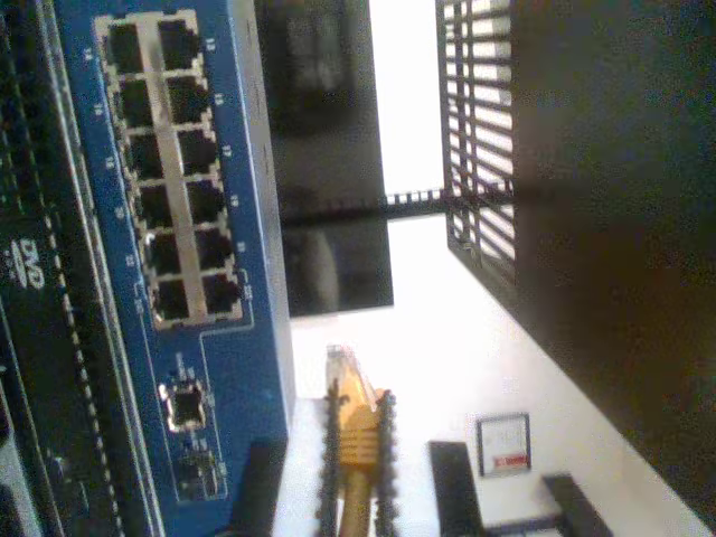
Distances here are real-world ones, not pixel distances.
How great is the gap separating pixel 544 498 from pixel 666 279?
134.63 inches

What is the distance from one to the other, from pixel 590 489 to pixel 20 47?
3562 millimetres

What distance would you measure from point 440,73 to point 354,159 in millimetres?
265

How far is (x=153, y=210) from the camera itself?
19.0cm

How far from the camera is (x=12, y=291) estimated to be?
0.593 ft

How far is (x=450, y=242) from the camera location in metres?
0.622

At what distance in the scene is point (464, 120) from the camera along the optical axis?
533 millimetres

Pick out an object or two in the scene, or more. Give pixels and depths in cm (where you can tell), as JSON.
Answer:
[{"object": "cable", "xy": [355, 431]}, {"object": "switch", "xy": [169, 224], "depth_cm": 19.2}]

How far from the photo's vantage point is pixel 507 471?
3.297 metres

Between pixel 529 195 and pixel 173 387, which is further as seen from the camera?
pixel 529 195

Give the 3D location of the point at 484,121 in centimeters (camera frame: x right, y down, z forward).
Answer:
(8.2, -10.0, 47.2)

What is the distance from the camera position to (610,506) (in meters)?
3.221

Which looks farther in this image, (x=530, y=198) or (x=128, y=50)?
(x=530, y=198)

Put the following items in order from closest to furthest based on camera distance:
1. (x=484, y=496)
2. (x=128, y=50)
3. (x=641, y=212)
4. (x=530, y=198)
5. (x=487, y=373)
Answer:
(x=128, y=50) → (x=641, y=212) → (x=530, y=198) → (x=487, y=373) → (x=484, y=496)

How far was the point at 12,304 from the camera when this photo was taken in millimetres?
182

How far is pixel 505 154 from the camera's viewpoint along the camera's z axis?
43.8 centimetres

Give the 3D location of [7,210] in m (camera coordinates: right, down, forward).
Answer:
(-0.091, -0.014, 0.174)

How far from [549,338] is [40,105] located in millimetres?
302
